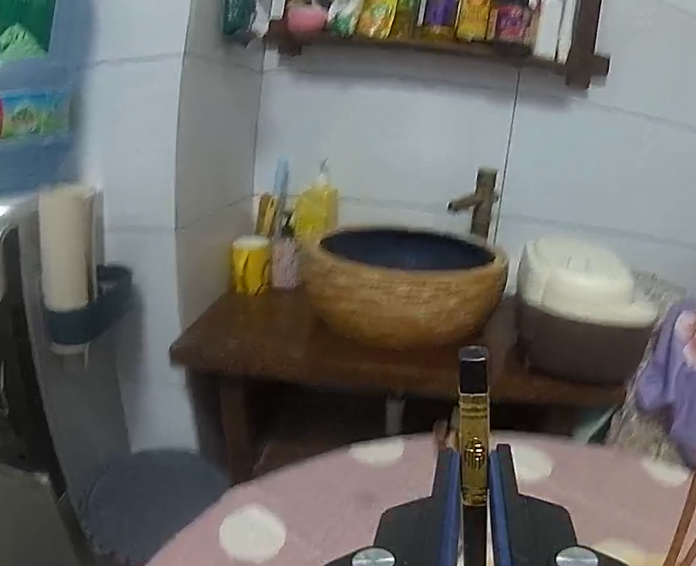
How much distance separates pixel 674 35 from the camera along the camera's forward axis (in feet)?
3.195

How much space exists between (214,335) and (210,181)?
302 millimetres

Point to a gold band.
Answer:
(474, 438)

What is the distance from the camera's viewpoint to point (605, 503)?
0.499 metres

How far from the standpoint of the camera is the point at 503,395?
2.620 feet

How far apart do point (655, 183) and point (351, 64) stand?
0.791m

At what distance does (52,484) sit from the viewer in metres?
0.753

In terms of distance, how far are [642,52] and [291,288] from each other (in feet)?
3.266

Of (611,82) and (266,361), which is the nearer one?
(266,361)

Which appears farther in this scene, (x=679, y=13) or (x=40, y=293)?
(x=679, y=13)

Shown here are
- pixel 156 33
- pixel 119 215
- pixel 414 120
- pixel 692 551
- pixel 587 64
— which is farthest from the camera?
pixel 414 120

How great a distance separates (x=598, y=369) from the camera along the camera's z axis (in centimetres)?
75.9

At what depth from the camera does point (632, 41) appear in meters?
1.003

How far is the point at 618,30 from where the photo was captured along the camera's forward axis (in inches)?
39.49

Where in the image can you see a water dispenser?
[1, 270]

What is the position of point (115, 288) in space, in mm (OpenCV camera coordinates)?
(-392, 1, 805)

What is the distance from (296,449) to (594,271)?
2.231 feet

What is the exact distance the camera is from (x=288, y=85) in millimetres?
1173

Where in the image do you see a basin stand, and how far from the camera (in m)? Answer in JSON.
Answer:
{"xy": [270, 328], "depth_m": 0.960}

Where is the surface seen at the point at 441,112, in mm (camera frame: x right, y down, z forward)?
(201, -396, 1137)
